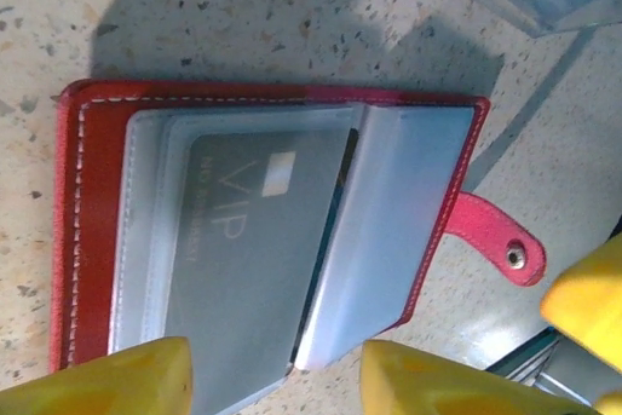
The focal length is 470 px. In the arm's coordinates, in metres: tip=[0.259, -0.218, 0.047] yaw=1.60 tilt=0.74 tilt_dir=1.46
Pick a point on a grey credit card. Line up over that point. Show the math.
Grey credit card: pixel (259, 188)
Going straight down, the gripper lands at: (198, 291)
Error right in the picture ~ 0.019 m
Error up in the picture ~ 0.020 m
Picture right, in the arm's axes = (cos(yaw), sin(yaw)) = (cos(1.60), sin(1.60)) = (-0.029, 1.000)
Picture up, in the arm's axes = (-sin(yaw), cos(yaw)) = (-1.000, -0.029)
Move = error right * picture right + error up * picture up = 0.019 * (-0.029, 1.000) + 0.020 * (-1.000, -0.029) = (-0.021, 0.018) m
Goal = tip + move = (0.259, -0.218) + (-0.021, 0.018) = (0.238, -0.200) m
Length of the move = sqrt((-0.021)**2 + 0.018**2) = 0.028 m
Lined up before moving (within 0.02 m)? 0.028 >= 0.02, so no
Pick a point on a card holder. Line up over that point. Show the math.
Card holder: pixel (130, 136)
Going straight down, the gripper lands at: (198, 291)
Error right in the picture ~ -0.009 m
Error up in the picture ~ 0.042 m
Picture right, in the arm's axes = (cos(yaw), sin(yaw)) = (cos(1.60), sin(1.60)) = (-0.029, 1.000)
Picture up, in the arm's axes = (-sin(yaw), cos(yaw)) = (-1.000, -0.029)
Move = error right * picture right + error up * picture up = -0.009 * (-0.029, 1.000) + 0.042 * (-1.000, -0.029) = (-0.042, -0.010) m
Goal = tip + move = (0.259, -0.218) + (-0.042, -0.010) = (0.217, -0.228) m
Length of the move = sqrt((-0.042)**2 + (-0.010)**2) = 0.043 m
Lined up before moving (within 0.02 m)? 0.043 >= 0.02, so no
